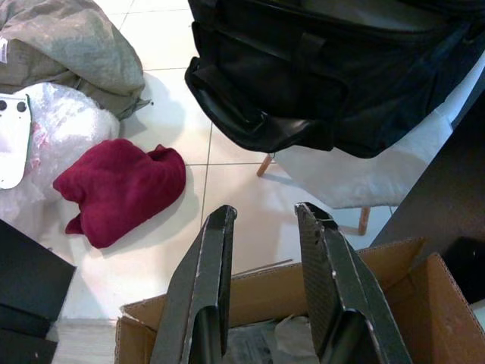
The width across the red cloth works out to 0.33 m.
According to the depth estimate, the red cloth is 0.83 m from the camera.
